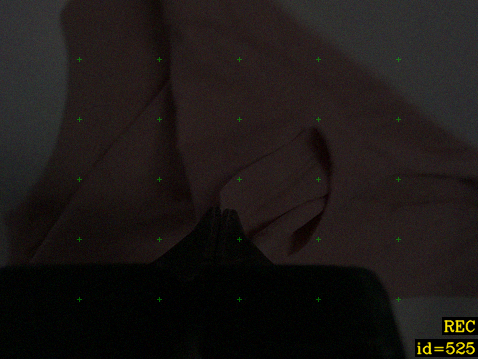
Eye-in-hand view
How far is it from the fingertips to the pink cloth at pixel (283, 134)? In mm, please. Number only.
145
